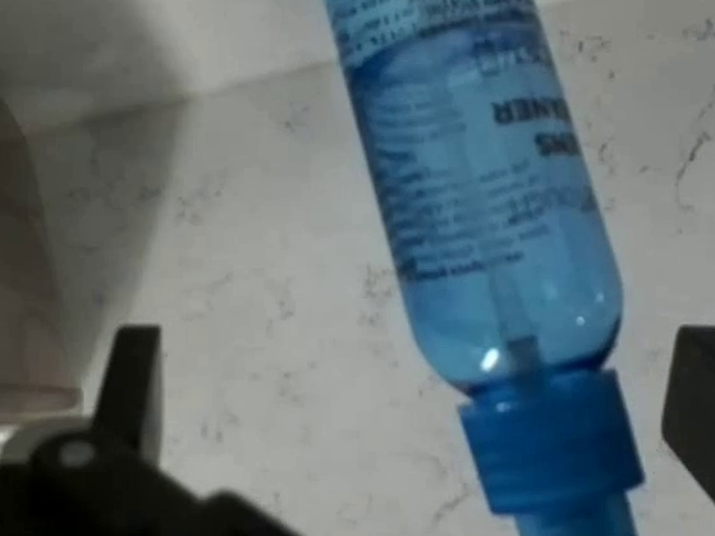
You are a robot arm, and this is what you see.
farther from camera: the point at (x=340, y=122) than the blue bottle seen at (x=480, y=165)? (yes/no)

yes

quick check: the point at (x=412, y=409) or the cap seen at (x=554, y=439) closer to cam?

Checking the point at (x=412, y=409) against the cap seen at (x=554, y=439), the one with less depth is the cap seen at (x=554, y=439).

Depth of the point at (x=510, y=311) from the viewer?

The point at (x=510, y=311) appears at a camera distance of 13.8 centimetres.

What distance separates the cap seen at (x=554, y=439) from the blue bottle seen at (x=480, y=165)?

The 3D distance between the cap seen at (x=554, y=439) and the blue bottle seen at (x=480, y=165) comes to 4.1 centimetres.

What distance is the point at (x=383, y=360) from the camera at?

Looking through the camera, the point at (x=383, y=360) is about 22.9 centimetres away.

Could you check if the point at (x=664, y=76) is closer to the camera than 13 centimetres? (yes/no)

no

